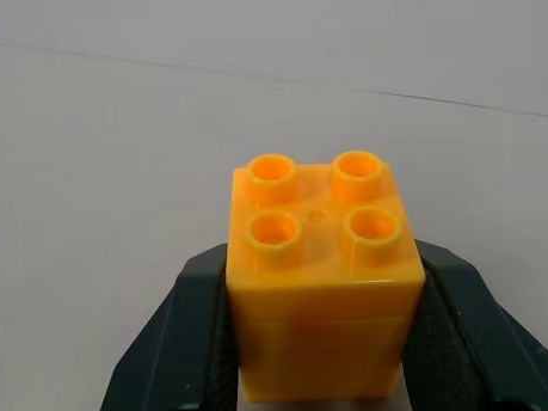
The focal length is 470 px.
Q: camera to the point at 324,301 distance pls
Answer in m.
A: It's roughly 0.074 m from the lens.
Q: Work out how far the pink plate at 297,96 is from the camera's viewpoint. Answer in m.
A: I can't spot any pink plate.
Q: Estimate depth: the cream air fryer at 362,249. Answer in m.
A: No cream air fryer in view, so I can't say.
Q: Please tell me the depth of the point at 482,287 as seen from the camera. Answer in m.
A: Roughly 0.069 m.
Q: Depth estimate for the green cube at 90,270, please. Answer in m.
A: I don't see the green cube anywhere in the frame.
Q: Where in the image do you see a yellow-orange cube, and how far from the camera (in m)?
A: 321,278, 0.072 m
